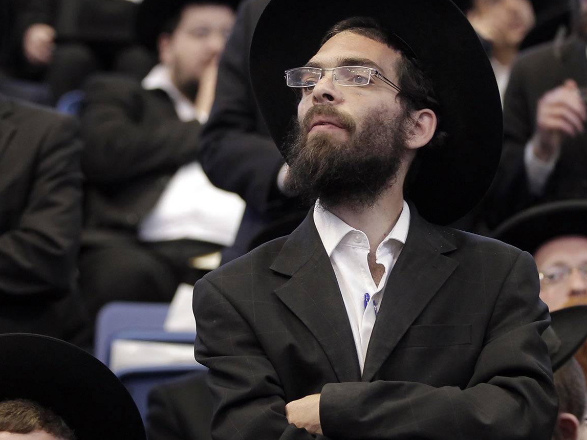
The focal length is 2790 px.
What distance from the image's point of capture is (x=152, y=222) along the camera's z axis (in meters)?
14.8

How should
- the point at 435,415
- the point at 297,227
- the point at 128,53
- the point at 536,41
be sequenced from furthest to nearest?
the point at 128,53, the point at 536,41, the point at 297,227, the point at 435,415

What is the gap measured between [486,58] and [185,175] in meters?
7.26

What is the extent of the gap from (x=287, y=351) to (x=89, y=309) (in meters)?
6.71

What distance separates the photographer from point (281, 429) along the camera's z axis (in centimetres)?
664

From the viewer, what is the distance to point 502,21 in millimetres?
15396

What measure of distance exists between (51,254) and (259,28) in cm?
201

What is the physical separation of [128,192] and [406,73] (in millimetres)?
7274

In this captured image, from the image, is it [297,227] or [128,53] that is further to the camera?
[128,53]

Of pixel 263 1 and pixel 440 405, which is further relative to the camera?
pixel 263 1

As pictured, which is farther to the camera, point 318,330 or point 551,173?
point 551,173

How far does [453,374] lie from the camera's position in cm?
702

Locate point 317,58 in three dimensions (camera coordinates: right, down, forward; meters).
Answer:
(0.07, -0.45, 7.74)

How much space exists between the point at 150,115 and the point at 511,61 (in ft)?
6.87

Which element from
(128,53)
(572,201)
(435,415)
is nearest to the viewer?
(435,415)

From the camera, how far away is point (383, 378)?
6.92 m

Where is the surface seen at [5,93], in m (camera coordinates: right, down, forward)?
(-1.69, -0.74, 16.44)

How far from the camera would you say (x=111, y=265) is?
45.4 feet

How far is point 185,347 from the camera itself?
1116 cm

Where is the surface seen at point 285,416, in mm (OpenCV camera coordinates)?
(-20, 473, 6723)

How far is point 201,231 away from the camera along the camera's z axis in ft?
48.1

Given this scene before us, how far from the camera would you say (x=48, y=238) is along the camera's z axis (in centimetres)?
996

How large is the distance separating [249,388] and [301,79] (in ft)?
4.04
